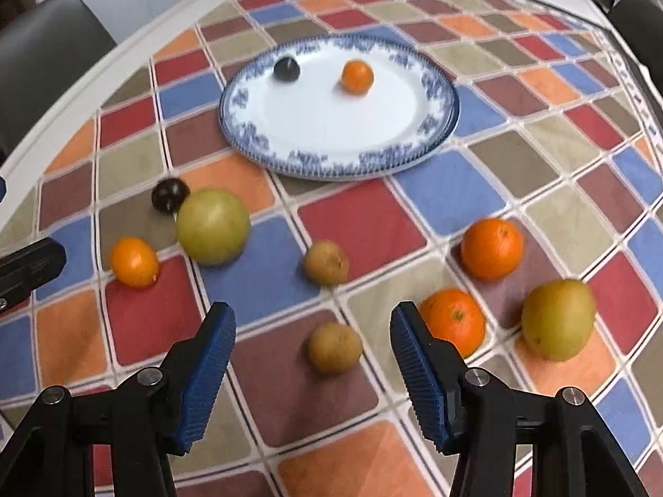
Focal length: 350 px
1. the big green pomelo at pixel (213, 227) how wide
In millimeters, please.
48 millimeters
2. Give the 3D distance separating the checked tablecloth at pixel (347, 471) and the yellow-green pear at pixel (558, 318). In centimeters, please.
13.8 centimeters
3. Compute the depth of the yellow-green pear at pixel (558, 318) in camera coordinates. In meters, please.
0.146 meters
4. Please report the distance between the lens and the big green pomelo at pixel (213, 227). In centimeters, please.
20.1 centimeters
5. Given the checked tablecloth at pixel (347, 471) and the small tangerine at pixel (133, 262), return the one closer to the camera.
the checked tablecloth
